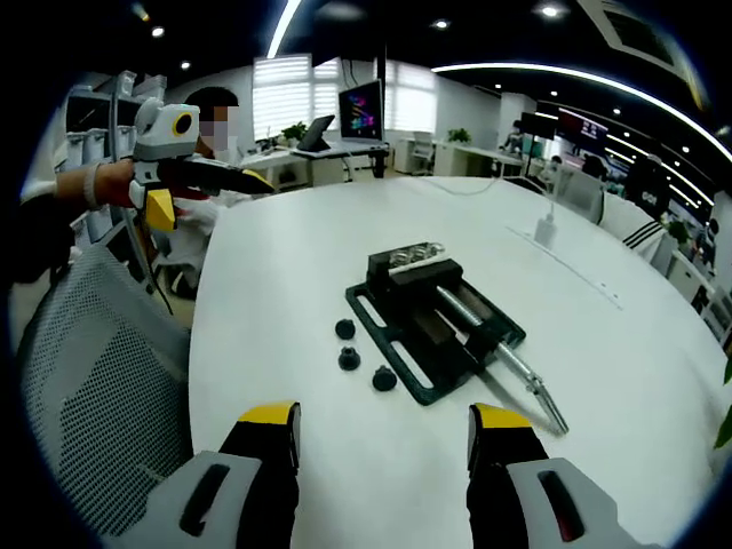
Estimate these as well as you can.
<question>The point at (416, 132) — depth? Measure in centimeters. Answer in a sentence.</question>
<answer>The point at (416, 132) sits 364.7 cm from the camera.</answer>
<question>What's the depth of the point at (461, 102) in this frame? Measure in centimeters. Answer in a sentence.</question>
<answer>In this image, the depth of the point at (461, 102) is roughly 360.4 cm.</answer>
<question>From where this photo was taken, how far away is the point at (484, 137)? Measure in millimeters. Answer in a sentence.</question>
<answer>Along the camera's viewing axis, the point at (484, 137) is 4102 mm out.</answer>
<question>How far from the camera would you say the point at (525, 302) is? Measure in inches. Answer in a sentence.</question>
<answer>The range from the camera to the point at (525, 302) is 10.4 in.</answer>
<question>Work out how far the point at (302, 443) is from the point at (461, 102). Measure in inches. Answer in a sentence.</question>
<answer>The segment joining the point at (302, 443) and the point at (461, 102) has a length of 217.4 in.</answer>
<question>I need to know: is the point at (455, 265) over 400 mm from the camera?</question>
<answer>No.</answer>
